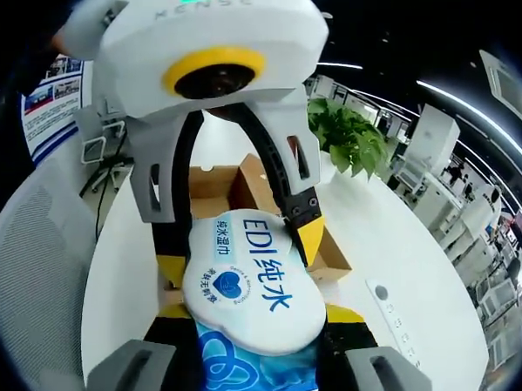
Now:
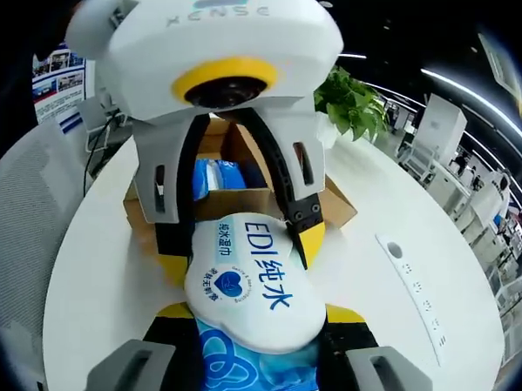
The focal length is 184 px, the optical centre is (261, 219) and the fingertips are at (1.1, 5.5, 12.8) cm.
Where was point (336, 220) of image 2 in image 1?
[332, 275]
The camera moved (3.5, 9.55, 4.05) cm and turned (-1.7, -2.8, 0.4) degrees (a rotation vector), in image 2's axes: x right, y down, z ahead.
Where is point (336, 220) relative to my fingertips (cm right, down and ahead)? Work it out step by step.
Same point in image 1: (332, 275)
Lens distortion: too large to triangulate
Estimated depth ≈ 26.1 cm
Right of the camera ≈ 11.3 cm
Down from the camera ≈ 0.2 cm
Offset = (right, down, depth) - fingertips = (11.3, 0.2, 26.1) - (1.1, 5.5, 12.8) = (10.2, -5.3, 13.3) cm
Between the fingers? no
